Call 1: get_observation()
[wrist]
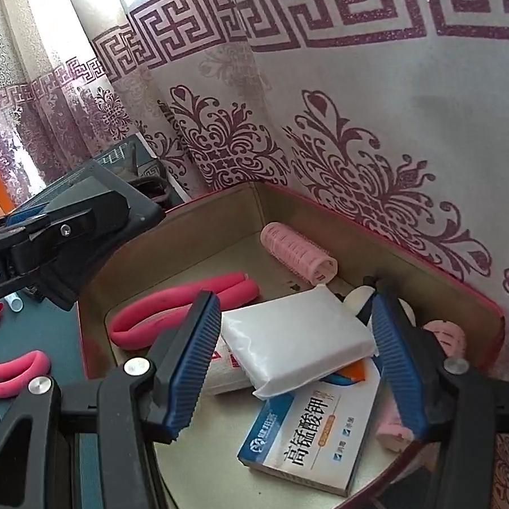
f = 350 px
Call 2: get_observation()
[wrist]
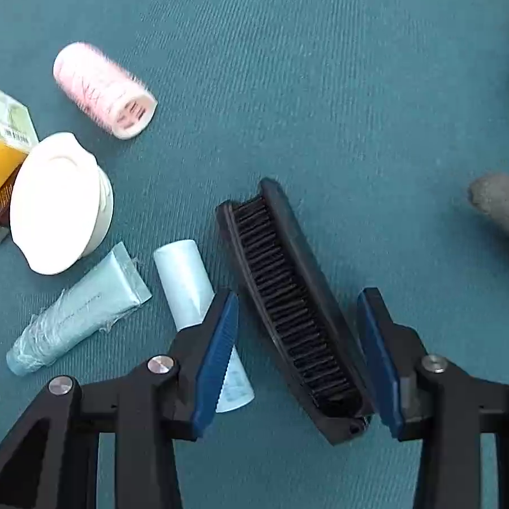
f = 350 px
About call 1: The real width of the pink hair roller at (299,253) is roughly 3cm.
